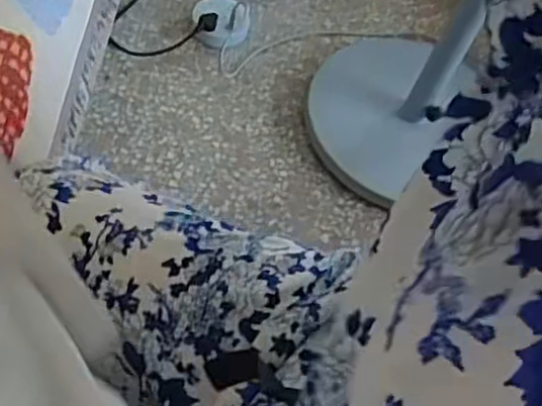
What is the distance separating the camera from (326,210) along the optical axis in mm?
1073

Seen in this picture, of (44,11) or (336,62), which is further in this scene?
(336,62)

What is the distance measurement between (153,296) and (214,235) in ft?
0.234

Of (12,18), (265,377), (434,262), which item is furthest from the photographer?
(12,18)

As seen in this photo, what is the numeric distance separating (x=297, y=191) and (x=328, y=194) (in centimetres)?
4.6

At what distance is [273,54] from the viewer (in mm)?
1207

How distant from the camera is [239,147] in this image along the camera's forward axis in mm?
1095

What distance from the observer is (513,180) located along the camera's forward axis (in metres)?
0.259

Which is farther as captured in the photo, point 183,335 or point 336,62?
point 336,62

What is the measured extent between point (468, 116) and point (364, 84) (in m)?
0.817

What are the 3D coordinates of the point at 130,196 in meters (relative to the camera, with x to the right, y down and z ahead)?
(-0.111, -0.005, 0.552)

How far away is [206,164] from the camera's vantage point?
42.10 inches

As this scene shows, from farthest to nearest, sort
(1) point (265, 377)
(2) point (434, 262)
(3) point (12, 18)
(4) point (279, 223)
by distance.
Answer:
1. (4) point (279, 223)
2. (3) point (12, 18)
3. (1) point (265, 377)
4. (2) point (434, 262)

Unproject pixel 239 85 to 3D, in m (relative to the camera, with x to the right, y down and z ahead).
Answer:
(-0.053, -0.195, 1.160)

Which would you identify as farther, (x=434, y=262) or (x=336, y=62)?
(x=336, y=62)

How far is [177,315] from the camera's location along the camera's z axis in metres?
0.519

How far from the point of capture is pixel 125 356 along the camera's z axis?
20.61 inches

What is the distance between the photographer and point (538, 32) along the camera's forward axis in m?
0.265

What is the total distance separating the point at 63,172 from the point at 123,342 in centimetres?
13.9

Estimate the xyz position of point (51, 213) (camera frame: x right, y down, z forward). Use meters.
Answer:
(-0.163, 0.008, 0.513)

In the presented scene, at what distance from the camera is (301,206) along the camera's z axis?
1072mm

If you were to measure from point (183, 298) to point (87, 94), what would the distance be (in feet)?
1.154

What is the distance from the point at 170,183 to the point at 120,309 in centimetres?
55.0
